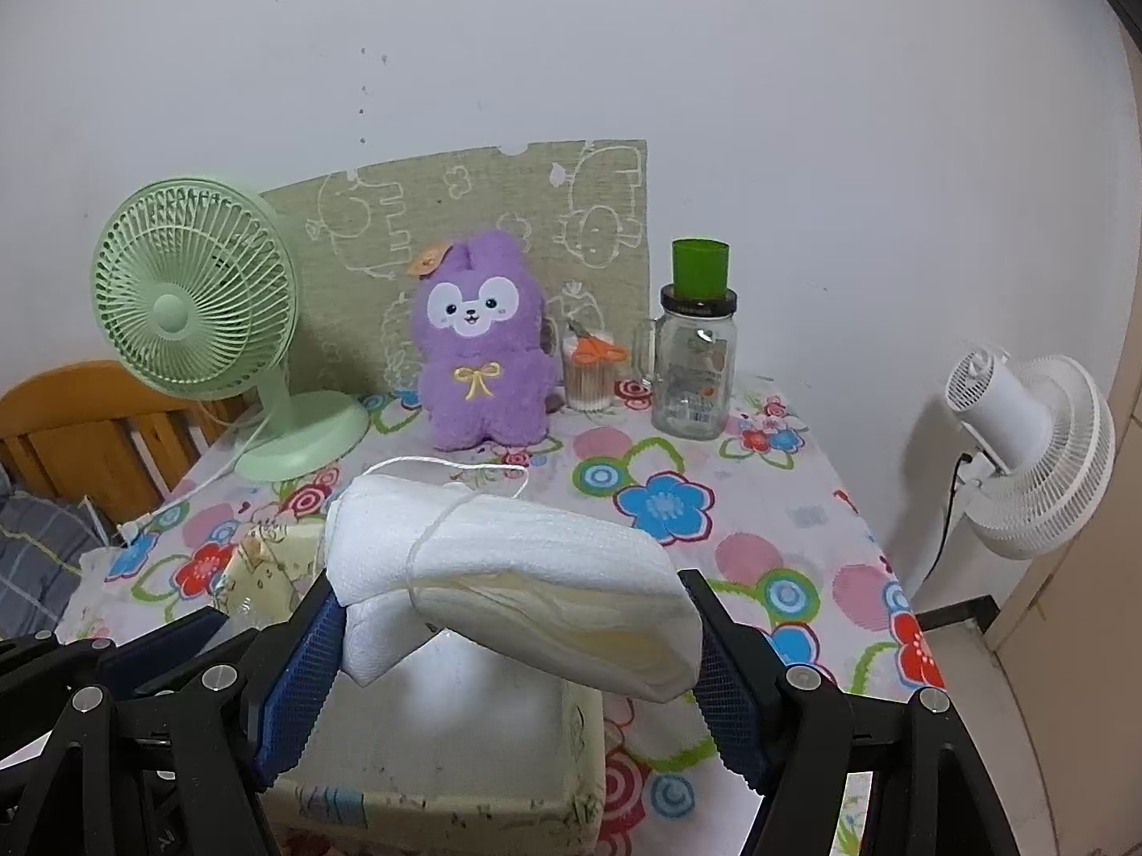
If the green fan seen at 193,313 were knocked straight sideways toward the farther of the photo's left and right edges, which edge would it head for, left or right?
Right
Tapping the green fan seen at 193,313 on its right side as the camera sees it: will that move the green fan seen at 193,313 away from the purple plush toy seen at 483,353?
Yes
